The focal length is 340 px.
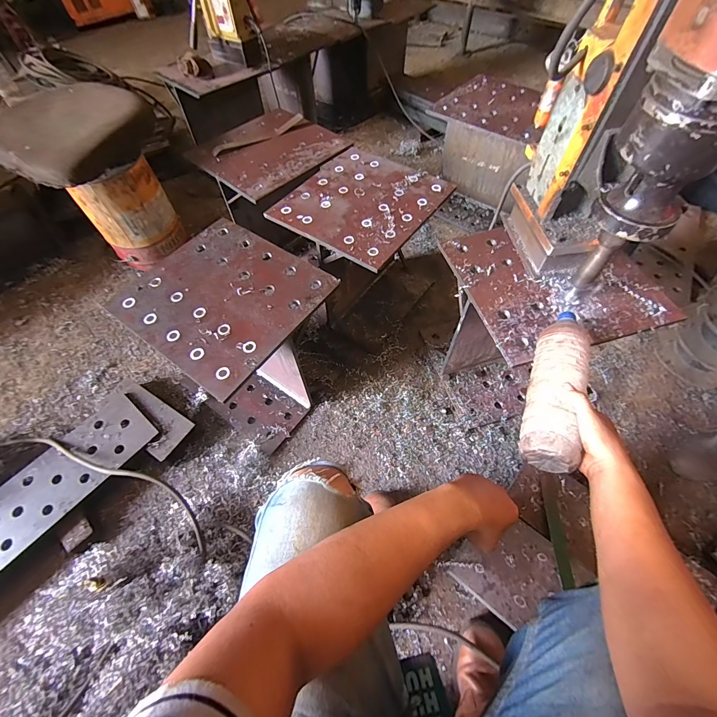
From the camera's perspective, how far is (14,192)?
1.32 meters

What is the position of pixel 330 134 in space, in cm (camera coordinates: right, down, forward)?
(-9.6, -76.9, 116.2)

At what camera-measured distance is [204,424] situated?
1046 millimetres

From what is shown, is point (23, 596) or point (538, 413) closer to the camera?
point (538, 413)

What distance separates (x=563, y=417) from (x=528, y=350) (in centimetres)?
19.9

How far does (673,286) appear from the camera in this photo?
992 millimetres

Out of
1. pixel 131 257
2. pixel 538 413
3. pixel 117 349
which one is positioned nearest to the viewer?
pixel 538 413

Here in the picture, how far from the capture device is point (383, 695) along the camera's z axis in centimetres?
37.2

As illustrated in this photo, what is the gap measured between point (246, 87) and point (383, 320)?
1431 millimetres

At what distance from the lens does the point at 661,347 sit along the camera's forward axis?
1.12m

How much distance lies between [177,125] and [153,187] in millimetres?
1118

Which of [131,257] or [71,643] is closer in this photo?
[71,643]

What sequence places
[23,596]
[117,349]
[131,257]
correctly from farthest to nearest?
[131,257] → [117,349] → [23,596]

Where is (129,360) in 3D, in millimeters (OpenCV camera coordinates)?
(-797, 5, 1176)

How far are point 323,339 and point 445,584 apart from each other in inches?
31.12

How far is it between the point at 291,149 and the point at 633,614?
1.33 metres

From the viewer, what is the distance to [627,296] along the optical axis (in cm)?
74.0

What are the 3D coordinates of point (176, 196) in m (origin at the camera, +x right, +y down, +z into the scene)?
(-0.860, -0.764, 1.594)

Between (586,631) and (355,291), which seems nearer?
(586,631)

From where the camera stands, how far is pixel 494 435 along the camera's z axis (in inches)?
39.46

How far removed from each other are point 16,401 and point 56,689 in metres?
0.84

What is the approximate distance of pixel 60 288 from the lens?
1.36 m

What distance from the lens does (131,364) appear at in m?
1.17
